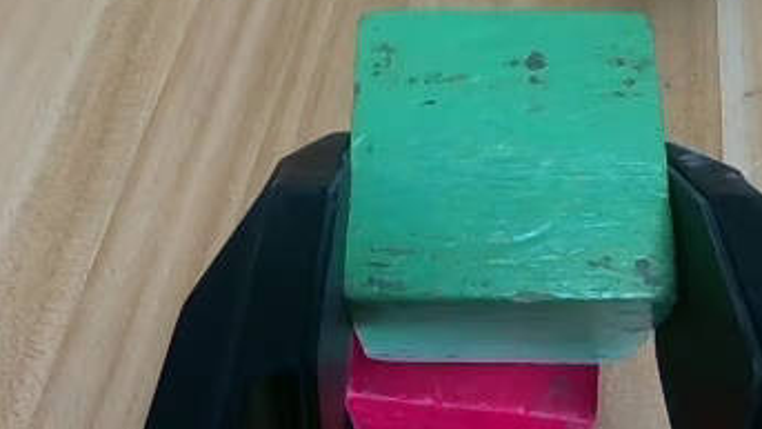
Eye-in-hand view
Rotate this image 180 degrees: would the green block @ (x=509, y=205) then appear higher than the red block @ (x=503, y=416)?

No.

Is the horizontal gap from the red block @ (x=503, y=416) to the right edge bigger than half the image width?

No.

